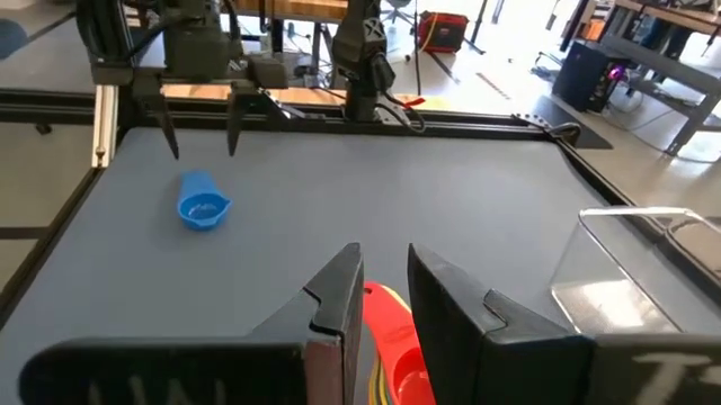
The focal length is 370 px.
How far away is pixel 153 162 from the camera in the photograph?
516 mm

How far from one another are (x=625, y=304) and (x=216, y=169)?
1.731ft

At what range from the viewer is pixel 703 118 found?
292.5 centimetres

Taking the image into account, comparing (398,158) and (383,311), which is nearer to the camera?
(383,311)

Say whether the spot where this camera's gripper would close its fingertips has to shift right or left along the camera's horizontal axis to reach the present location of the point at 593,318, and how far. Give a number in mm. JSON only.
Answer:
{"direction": "right", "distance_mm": 231}

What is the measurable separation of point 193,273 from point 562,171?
0.603 m

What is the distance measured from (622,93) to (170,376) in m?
4.739

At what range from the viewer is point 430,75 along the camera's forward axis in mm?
3892

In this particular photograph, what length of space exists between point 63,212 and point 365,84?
0.444m

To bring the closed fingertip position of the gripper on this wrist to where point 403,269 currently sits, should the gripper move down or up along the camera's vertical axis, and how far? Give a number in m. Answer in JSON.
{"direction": "down", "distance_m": 0.054}

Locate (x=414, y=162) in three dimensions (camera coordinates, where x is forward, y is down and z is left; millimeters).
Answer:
(606, -68, -90)

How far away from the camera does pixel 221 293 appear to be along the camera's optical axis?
0.355 meters

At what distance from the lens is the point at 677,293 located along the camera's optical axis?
411mm

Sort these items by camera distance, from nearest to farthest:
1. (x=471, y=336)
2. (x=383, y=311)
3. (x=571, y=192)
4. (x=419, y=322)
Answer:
1. (x=471, y=336)
2. (x=419, y=322)
3. (x=383, y=311)
4. (x=571, y=192)

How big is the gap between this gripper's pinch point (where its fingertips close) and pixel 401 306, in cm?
20.4

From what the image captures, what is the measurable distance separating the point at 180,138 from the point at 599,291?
1.984 ft

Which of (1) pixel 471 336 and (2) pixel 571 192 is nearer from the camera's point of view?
(1) pixel 471 336

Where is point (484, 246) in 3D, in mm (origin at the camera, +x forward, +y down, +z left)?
(460, 54, -157)

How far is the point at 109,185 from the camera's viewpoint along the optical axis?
0.466 metres

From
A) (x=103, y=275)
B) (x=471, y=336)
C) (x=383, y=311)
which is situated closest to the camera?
(x=471, y=336)

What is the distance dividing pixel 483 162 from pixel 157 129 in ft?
1.785

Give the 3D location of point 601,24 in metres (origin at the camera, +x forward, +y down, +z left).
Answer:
(3.911, -1.932, -2.597)

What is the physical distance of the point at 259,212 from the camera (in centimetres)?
45.9

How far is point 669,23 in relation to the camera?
10.280 feet

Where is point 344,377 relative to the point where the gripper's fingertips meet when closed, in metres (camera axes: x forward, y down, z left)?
(-0.042, 0.013, 0.013)

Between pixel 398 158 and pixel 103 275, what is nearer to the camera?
pixel 103 275

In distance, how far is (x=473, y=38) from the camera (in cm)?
481.2
